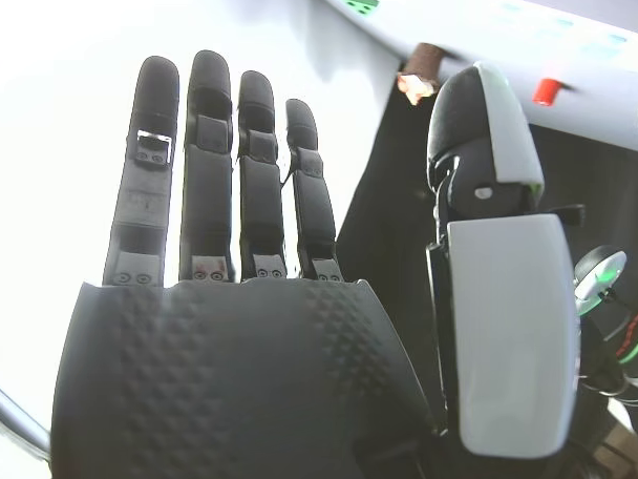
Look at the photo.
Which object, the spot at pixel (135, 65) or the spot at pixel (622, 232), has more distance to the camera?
the spot at pixel (622, 232)
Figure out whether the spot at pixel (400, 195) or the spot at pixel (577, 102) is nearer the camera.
the spot at pixel (577, 102)
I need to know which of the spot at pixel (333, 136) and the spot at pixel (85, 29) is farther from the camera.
the spot at pixel (333, 136)
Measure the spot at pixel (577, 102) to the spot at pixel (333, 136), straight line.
0.389 metres
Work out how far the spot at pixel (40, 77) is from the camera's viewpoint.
0.308 metres
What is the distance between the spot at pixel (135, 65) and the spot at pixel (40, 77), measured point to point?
0.089 metres
